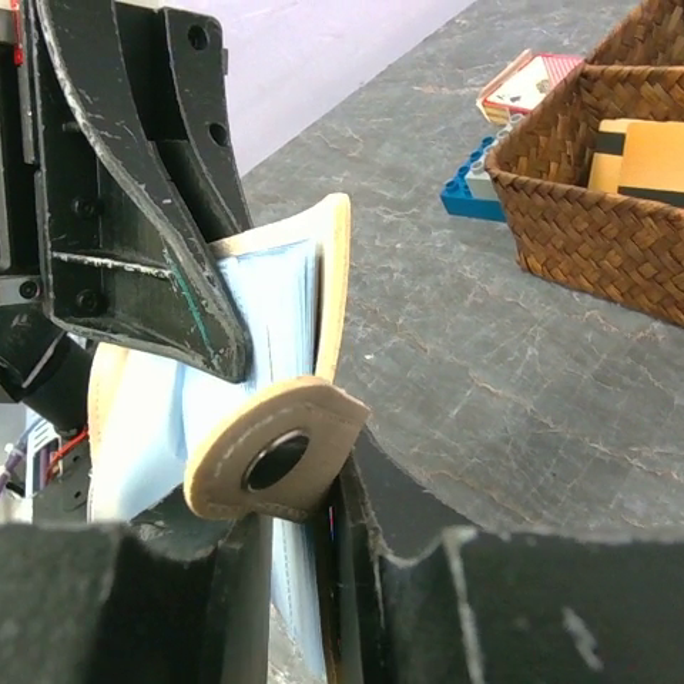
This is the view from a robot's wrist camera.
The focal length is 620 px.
If the gripper were to line up with the basket at (x=676, y=32), would it shift left or right? Right.
How far does the hand need to go straight ahead to be even with the basket at (x=676, y=32)? Approximately 31.2 cm.
